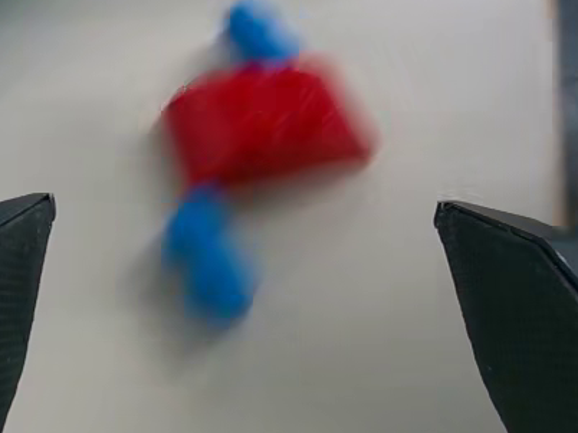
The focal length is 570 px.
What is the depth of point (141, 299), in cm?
14.8
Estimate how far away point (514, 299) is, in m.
0.08
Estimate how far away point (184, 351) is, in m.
0.14
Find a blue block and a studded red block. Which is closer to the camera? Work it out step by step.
Blue block: at (256, 32), depth ≈ 19.6 cm
Studded red block: at (253, 122), depth ≈ 16.7 cm
Depths: 16.7 < 19.6
Answer: studded red block
